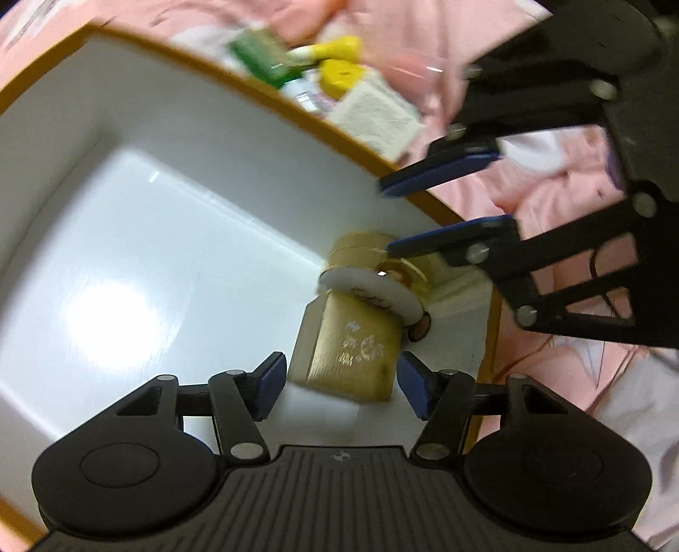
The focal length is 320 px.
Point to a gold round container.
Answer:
(373, 268)

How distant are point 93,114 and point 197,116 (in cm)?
10.1

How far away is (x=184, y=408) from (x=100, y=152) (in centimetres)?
20.7

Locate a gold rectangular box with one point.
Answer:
[352, 361]

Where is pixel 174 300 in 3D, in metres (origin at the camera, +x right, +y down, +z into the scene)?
(-0.104, 0.012, 0.178)

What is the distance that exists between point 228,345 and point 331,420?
82 mm

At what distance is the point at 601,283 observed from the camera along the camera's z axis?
7.0 cm

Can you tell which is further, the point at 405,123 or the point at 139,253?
the point at 405,123

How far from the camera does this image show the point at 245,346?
190 mm

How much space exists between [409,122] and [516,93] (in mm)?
150

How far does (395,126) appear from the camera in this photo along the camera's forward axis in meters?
0.22

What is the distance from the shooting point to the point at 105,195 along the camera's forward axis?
16.9cm

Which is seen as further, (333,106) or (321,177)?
(333,106)

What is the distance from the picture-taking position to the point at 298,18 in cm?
22.0

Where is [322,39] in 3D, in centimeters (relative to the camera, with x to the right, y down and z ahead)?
(-1.9, -24.5, 25.2)

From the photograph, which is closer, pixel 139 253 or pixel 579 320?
pixel 579 320

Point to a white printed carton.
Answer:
[377,115]

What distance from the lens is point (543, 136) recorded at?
248 mm

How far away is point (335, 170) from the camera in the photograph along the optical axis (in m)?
0.14

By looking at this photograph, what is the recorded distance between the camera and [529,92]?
80 mm
